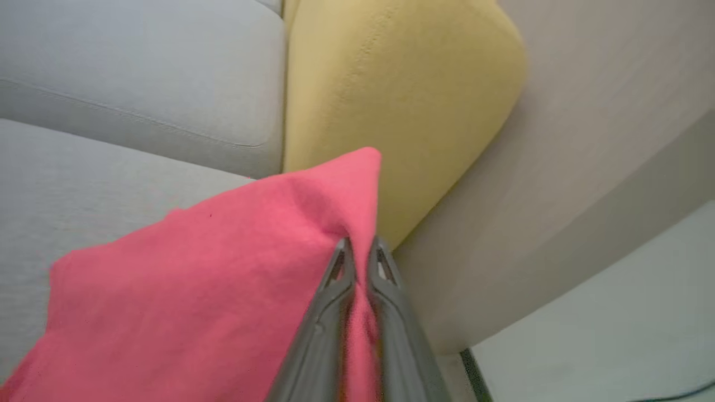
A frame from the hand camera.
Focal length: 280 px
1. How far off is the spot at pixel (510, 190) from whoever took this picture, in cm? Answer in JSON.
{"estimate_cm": 45.7}
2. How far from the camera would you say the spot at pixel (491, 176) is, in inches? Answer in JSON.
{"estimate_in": 19.3}
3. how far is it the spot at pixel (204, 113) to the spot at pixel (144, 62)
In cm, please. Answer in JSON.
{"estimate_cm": 14.0}
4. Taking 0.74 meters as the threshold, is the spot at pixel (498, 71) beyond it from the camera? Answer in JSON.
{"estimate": false}
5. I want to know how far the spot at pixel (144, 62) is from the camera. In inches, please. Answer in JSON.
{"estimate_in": 17.8}
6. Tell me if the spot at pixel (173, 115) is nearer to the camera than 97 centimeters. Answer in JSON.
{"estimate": true}
